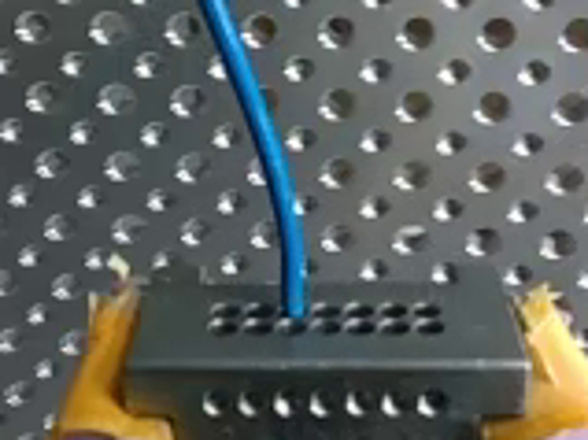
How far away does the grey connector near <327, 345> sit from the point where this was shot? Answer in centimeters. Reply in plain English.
The z-distance from the camera to the grey connector near <327, 345> is 11.7 cm.
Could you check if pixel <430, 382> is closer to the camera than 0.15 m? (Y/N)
Y
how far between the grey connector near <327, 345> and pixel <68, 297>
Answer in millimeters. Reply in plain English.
From the grey connector near <327, 345> to pixel <68, 297> it is 228 mm.
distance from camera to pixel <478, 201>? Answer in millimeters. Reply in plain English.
The estimated depth of pixel <478, 201> from the camera is 301 mm.
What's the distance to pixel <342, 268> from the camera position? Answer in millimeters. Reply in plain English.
Pixel <342, 268> is at a depth of 316 mm.
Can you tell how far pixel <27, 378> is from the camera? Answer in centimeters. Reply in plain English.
Pixel <27, 378> is at a depth of 34.9 cm.
